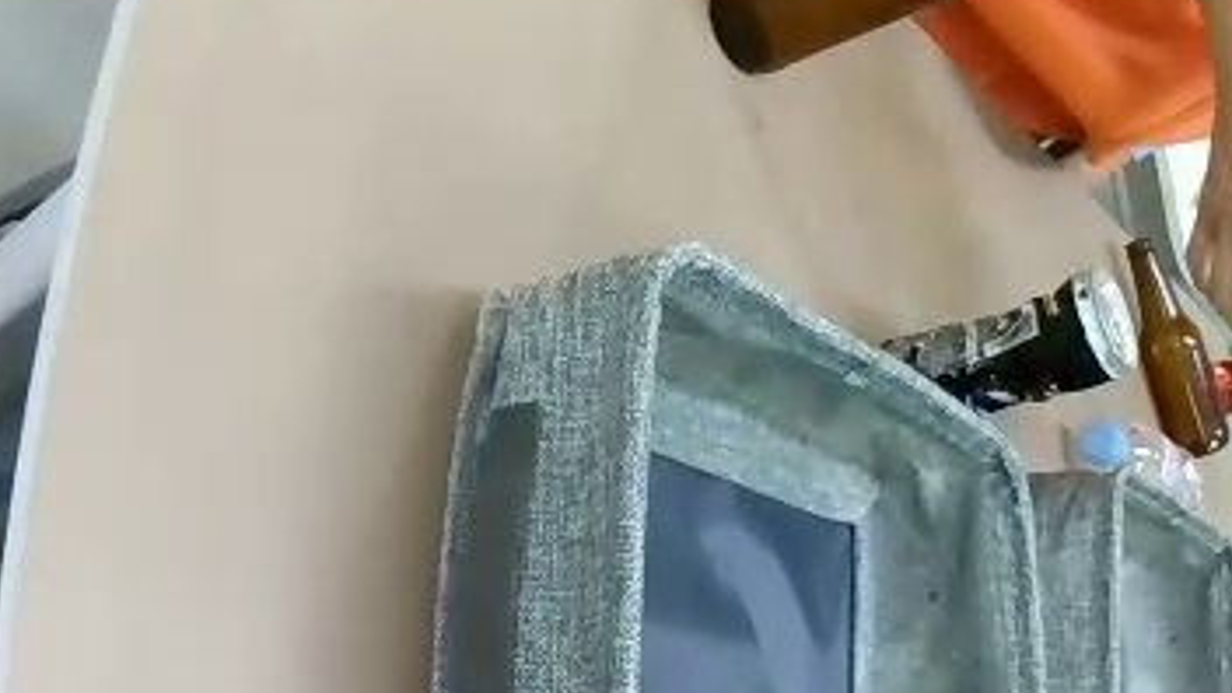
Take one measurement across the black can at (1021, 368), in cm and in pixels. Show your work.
Physical size ≈ 4.4 cm
Opposite edges: (1002, 315), (1033, 401)
Size in pixels = √((1033 - 1002)² + (401 - 315)²) = 91 px
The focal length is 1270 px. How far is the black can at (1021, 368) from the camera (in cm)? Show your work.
Depth = focal length × physical size / size in pixels = 1270 × 4.4 / 91 = 61.4 cm
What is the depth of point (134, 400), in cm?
33.7
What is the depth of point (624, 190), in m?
0.531
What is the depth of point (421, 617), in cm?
40.2
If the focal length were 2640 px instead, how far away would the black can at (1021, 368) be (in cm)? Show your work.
Depth = focal length × physical size / size in pixels = 2640 × 4.4 / 91 = 127.6 cm
